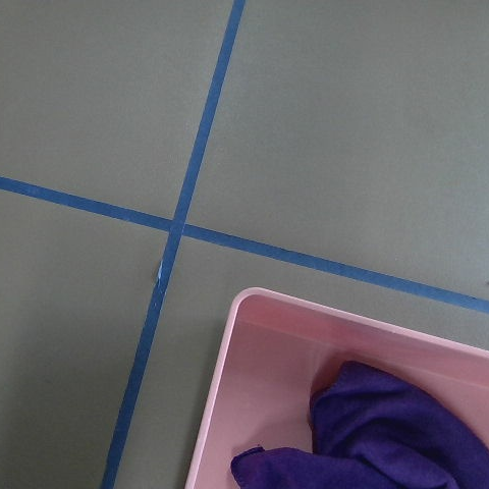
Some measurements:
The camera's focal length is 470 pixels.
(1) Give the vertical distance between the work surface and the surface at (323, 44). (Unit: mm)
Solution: It's 0 millimeters up.
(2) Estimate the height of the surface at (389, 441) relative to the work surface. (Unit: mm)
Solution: It's 31 millimeters up.
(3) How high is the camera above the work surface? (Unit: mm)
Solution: The camera is at 374 millimeters.
